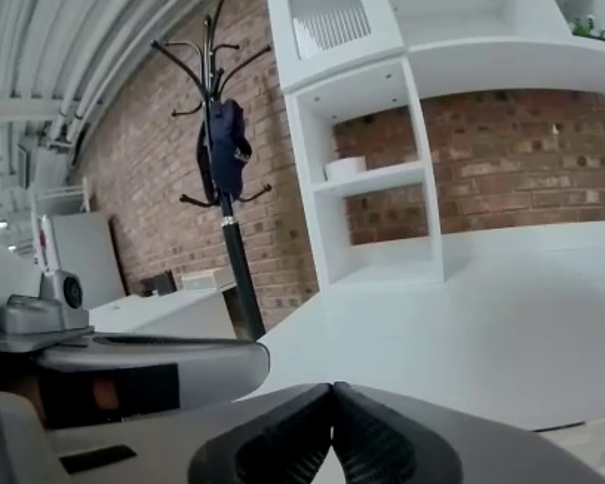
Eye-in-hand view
Q1. How do the surface at [282, 260] and the black coat stand at [237, 251] compare, which is closer to the camera?
A1. black coat stand at [237, 251]

Q2. Work out whether the surface at [496, 406] or the surface at [168, 118] is the more distant one.
A2. surface at [168, 118]

Q3. quick q: the surface at [169, 149] farther from cam than the surface at [324, 316]? (Y/N)
A3. Y

Q4. how far away is the black coat stand at [237, 251] from the surface at [399, 140]
In centimeters, please. Leave out the unit.
A4. 63.9

Q5. In this picture, how far from the camera is the surface at [399, 140] (centimeters)? Leave out the unit.
A5. 69.0

Q6. What's the range from the camera to the surface at [189, 242] (centimeters)? Leave out the unit.
A6. 128.6

Q7. Length of the straight line joining the surface at [189, 242] and the surface at [169, 149] (centimeters)? Leave out the unit.
A7. 59.4

